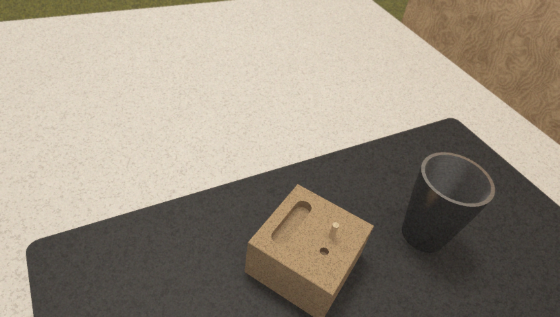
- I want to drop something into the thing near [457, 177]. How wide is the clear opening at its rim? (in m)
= 0.05
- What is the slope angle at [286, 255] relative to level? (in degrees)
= 0
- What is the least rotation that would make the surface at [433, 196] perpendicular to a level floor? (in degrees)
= 4
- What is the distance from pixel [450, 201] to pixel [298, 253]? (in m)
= 0.12
